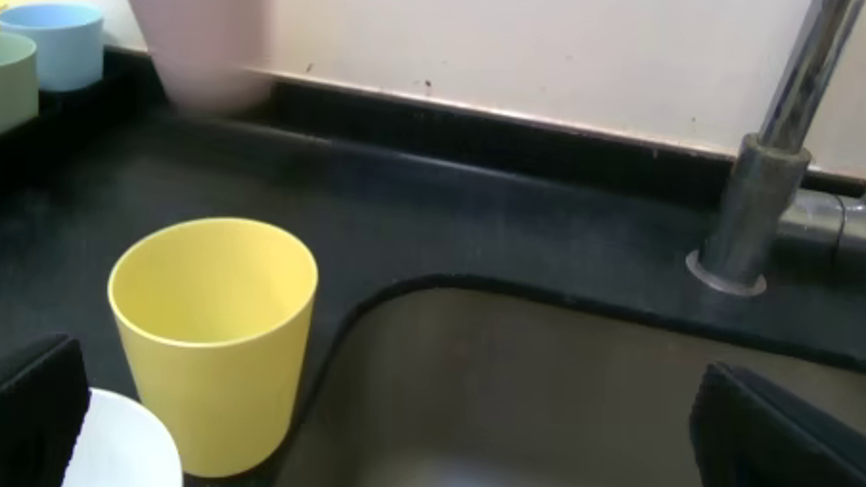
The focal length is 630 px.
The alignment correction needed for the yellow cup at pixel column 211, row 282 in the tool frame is 8 cm left and 10 cm down.
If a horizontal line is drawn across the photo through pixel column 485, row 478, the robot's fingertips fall above it.
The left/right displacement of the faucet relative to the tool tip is 22 cm right.
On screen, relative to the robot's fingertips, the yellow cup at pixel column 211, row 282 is higher.
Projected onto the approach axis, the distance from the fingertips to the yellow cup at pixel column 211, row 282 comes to 14 cm.
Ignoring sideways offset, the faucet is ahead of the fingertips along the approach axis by 24 cm.
